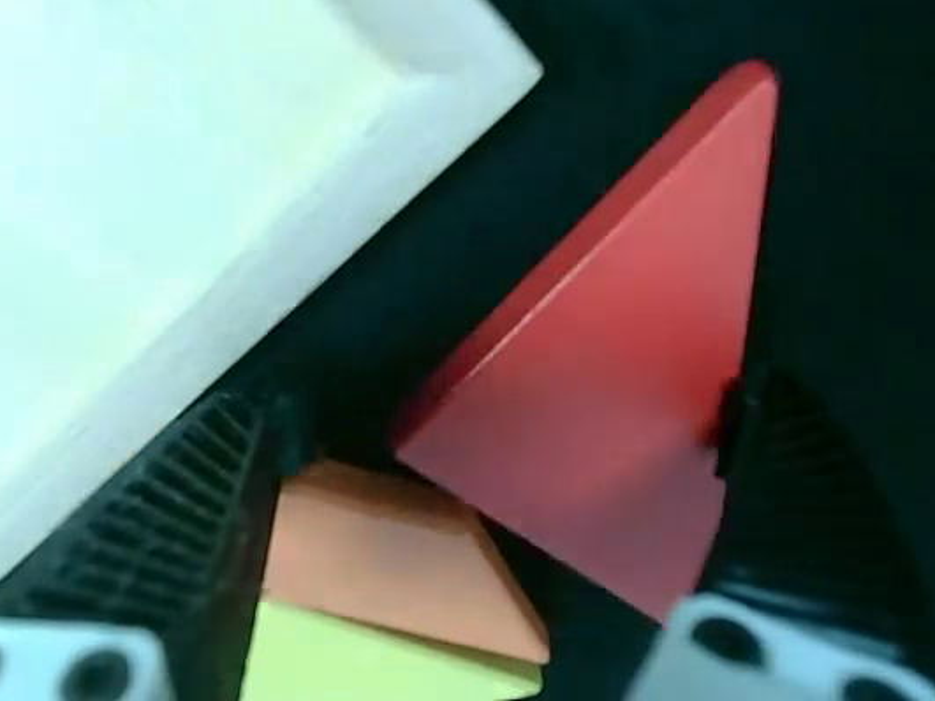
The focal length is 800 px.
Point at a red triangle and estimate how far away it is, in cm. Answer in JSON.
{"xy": [611, 383], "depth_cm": 11.9}
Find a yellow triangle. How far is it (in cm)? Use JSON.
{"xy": [344, 657], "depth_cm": 13.7}
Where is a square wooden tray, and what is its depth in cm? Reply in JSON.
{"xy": [397, 154], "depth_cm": 10.2}
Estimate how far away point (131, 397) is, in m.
0.120
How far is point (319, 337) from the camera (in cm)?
11.8
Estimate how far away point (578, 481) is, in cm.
12.7
